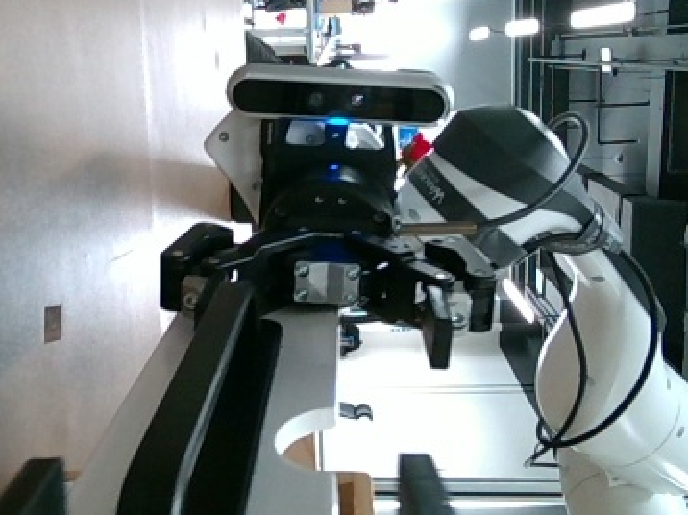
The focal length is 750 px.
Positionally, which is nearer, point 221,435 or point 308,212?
point 221,435

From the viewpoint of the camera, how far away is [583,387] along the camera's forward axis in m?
0.713

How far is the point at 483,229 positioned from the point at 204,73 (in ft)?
1.855

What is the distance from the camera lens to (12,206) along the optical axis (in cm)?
42.5

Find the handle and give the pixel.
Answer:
[208,446]

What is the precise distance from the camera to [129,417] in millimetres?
244

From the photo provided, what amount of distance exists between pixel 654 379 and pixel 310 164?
0.470 meters

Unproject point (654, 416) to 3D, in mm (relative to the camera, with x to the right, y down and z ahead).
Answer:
(279, 142, 708)

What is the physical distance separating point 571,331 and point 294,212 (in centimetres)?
45.9

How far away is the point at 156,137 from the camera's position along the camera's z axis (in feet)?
2.528

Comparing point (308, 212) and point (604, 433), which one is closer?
point (308, 212)

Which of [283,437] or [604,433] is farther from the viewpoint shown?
[604,433]

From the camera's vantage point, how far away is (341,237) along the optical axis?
0.370m

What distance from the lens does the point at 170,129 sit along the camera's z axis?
2.738 feet

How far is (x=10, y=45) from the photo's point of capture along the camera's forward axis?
41.9 cm

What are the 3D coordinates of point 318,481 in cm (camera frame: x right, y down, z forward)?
(-0.8, 6.7, 22.9)

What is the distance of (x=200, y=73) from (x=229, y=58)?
0.306 meters

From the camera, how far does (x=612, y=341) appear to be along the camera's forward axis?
2.350ft
